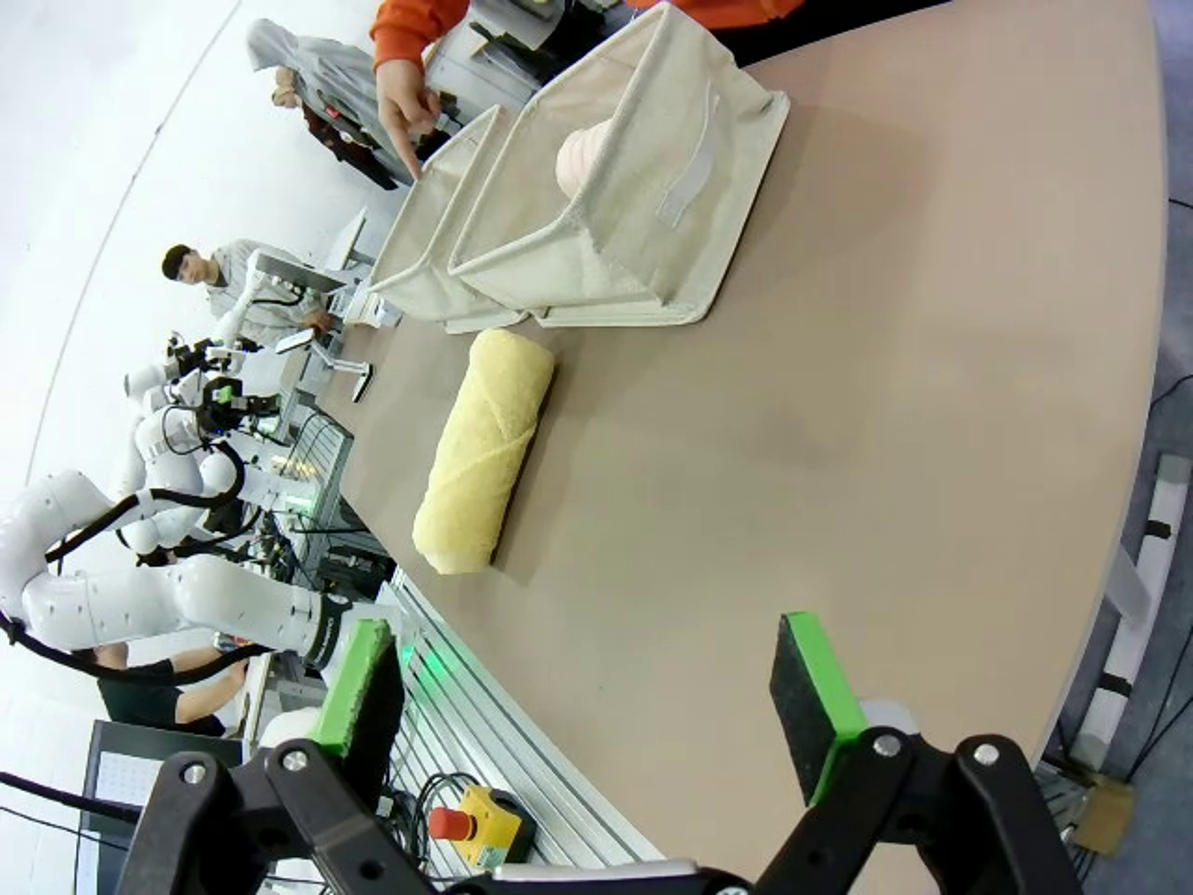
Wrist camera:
**What's the end-to-end length of the yellow towel (inches)?**
9in

**6in wide hole, the yellow towel pass or not**
yes

**What's the camera's distance to the yellow towel (inches)?**
23in

